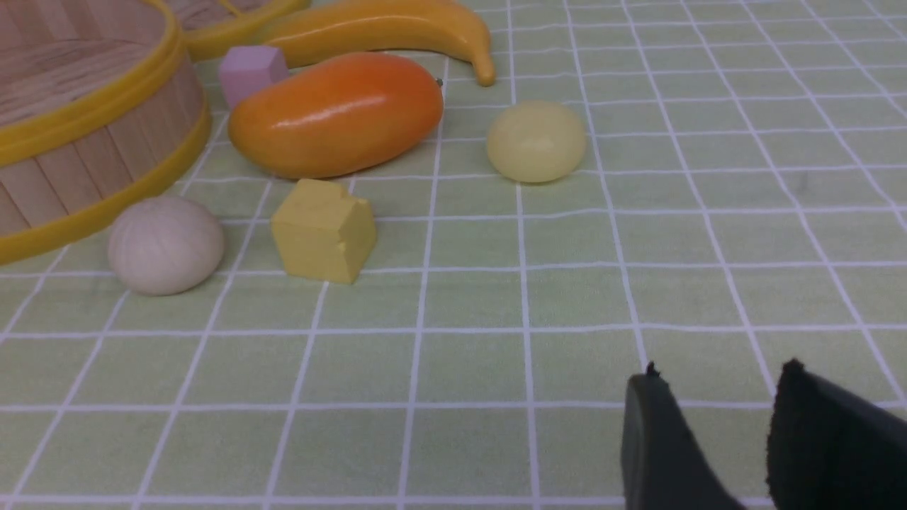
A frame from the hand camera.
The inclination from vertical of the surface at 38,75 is 89 deg.
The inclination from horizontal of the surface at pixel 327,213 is 0 deg.
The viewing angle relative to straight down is 48 deg.
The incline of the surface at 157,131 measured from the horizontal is 89 deg.
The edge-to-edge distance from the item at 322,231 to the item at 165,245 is 2.9 centimeters.
